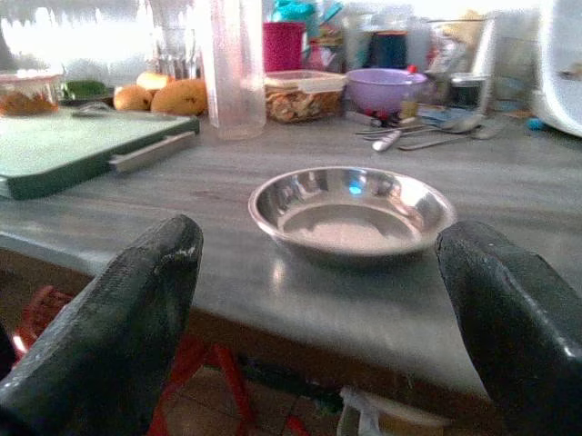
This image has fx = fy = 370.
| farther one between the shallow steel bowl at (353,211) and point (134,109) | point (134,109) |
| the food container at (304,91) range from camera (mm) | 549 |
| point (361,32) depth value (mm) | 702 |
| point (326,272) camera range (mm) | 214 |
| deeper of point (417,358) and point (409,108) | point (409,108) |
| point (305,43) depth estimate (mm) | 726 |
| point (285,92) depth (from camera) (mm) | 549 |
